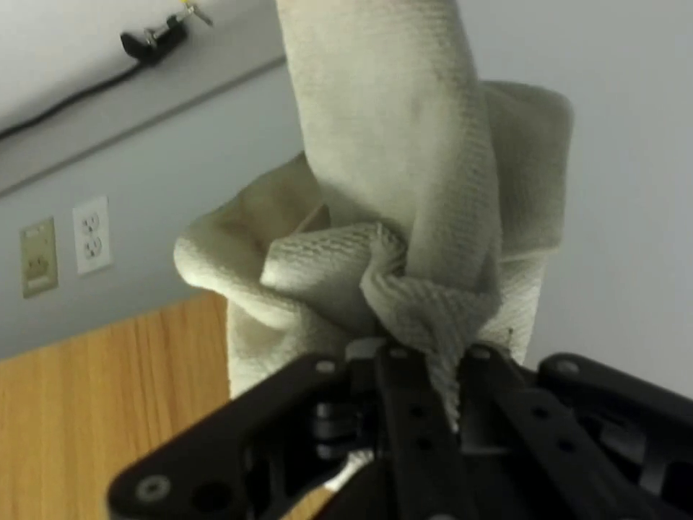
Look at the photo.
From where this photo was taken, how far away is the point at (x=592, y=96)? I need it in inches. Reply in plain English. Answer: The point at (x=592, y=96) is at a depth of 24.2 inches.
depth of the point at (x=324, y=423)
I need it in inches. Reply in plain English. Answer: The range from the camera to the point at (x=324, y=423) is 4.7 inches.
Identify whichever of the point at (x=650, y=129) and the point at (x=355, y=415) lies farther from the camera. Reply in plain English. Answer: Of the point at (x=650, y=129) and the point at (x=355, y=415), the one with the larger depth is the point at (x=650, y=129).
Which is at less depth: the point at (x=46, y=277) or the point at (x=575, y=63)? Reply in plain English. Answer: Looking at the point at (x=46, y=277) and the point at (x=575, y=63), the camera sits closer to the point at (x=575, y=63).
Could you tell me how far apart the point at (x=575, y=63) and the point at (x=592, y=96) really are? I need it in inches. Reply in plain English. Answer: Going straight from the point at (x=575, y=63) to the point at (x=592, y=96) covers 1.8 inches.
